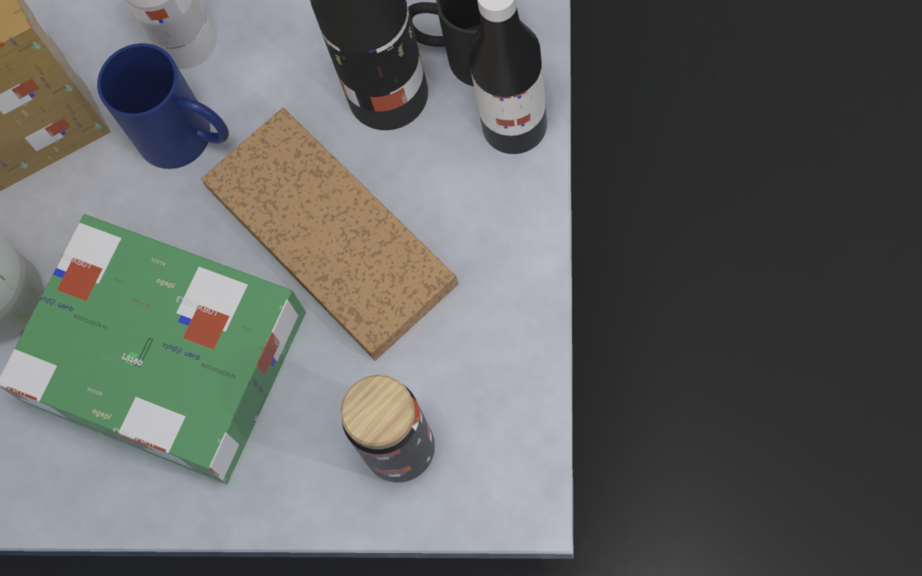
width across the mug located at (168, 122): 7 cm.
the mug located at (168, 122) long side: 12 cm.
